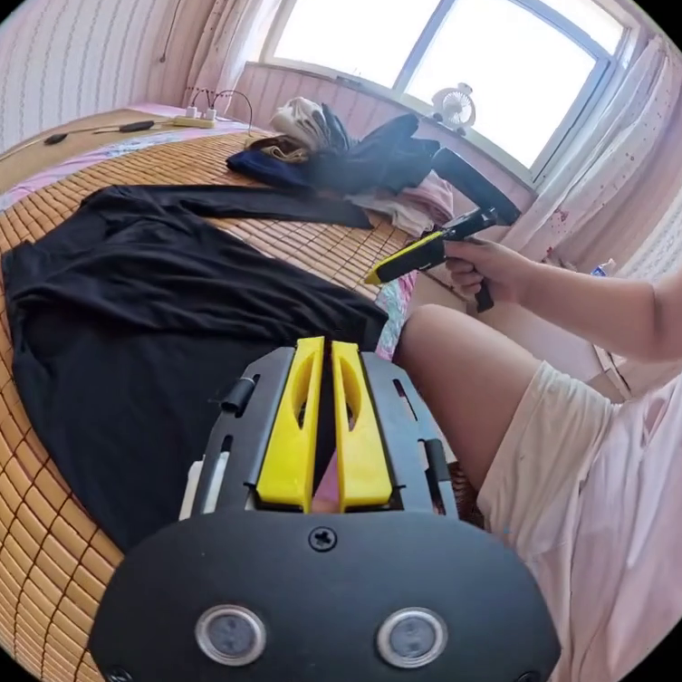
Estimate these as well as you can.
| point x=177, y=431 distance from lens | 8.6 inches |
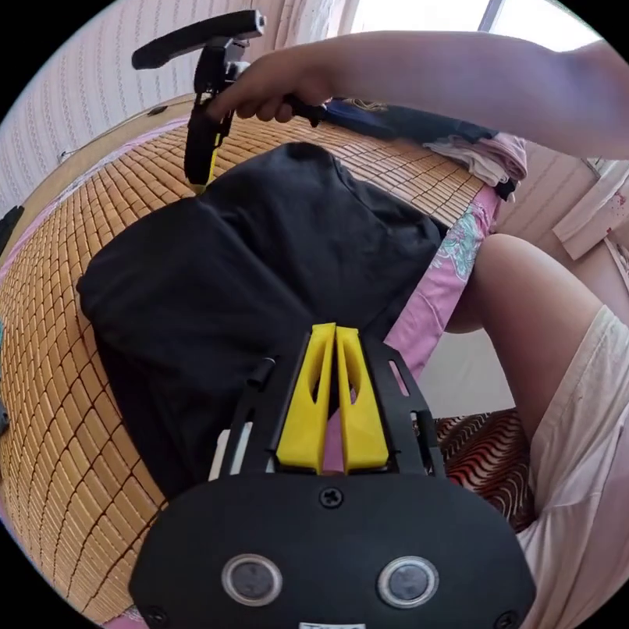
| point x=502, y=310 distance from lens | 10.8 inches |
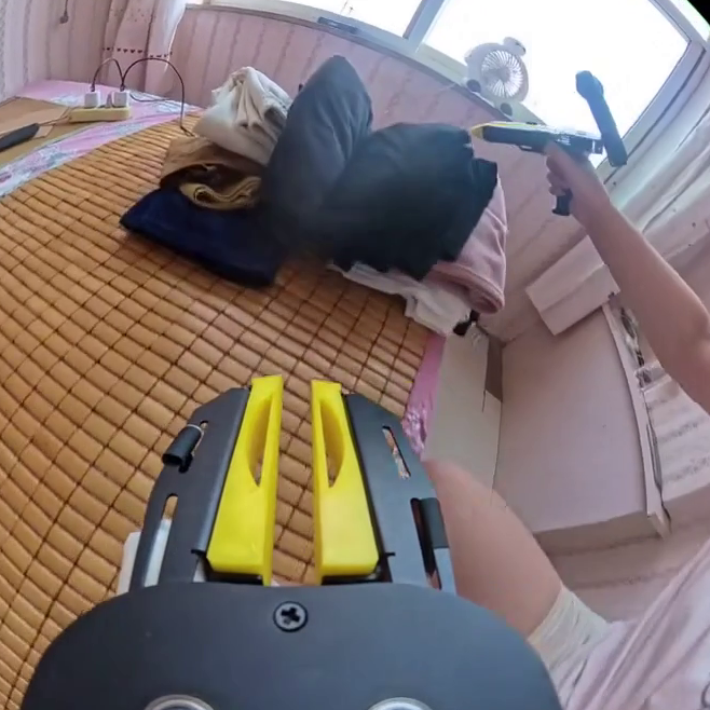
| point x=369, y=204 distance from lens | 16.7 inches |
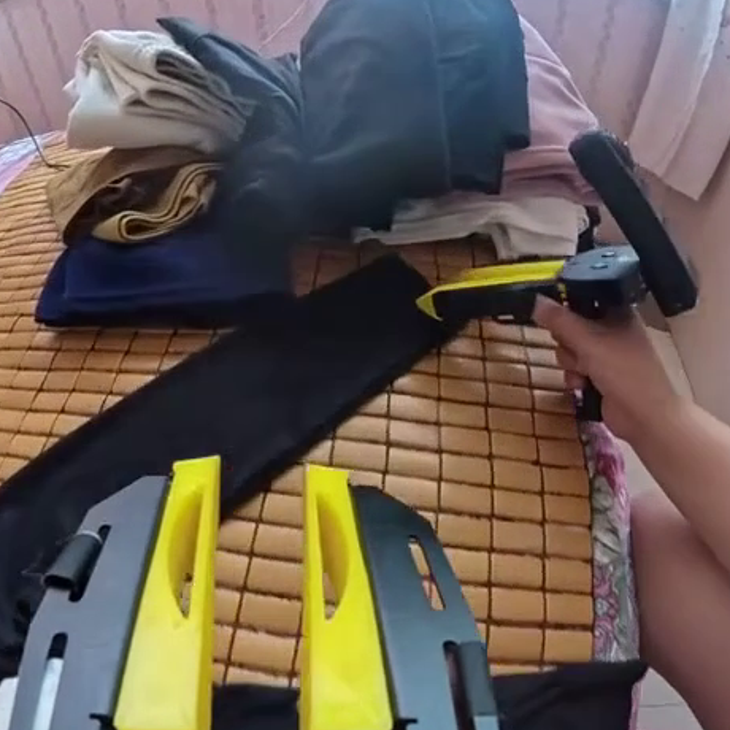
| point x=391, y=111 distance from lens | 15.7 inches |
